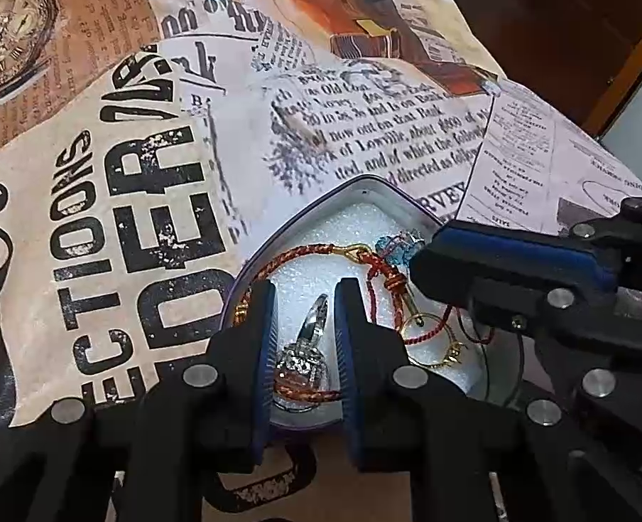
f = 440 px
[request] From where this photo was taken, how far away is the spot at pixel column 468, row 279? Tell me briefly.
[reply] The depth of the spot at pixel column 468, row 279 is 12.1 centimetres.
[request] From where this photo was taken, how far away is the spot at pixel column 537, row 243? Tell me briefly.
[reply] The depth of the spot at pixel column 537, row 243 is 11.6 centimetres.
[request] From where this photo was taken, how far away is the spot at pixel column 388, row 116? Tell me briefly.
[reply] The depth of the spot at pixel column 388, row 116 is 21.9 centimetres.
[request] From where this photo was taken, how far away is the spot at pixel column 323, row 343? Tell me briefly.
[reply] The depth of the spot at pixel column 323, row 343 is 14.0 centimetres.
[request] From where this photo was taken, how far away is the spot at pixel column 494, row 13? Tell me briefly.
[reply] The depth of the spot at pixel column 494, row 13 is 158.5 centimetres.
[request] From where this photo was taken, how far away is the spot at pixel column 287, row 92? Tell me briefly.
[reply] The depth of the spot at pixel column 287, row 92 is 20.8 centimetres.
